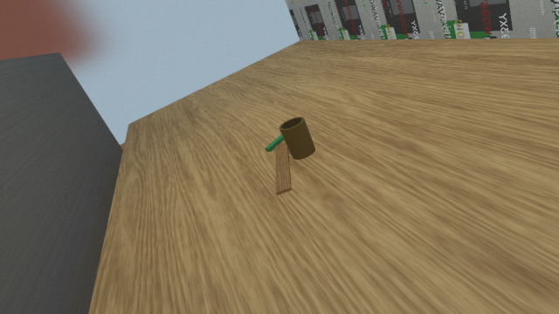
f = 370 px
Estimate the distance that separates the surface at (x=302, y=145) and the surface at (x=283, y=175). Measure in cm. 8.0
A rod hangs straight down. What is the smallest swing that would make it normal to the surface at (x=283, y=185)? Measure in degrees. 1
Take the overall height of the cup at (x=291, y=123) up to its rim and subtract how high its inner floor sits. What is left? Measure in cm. 6.5
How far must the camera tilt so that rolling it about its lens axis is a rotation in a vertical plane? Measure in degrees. 23
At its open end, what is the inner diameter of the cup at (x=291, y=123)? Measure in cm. 4.6
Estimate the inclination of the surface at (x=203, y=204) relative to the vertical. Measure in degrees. 90
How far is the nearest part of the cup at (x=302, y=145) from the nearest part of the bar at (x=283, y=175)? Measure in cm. 0.8
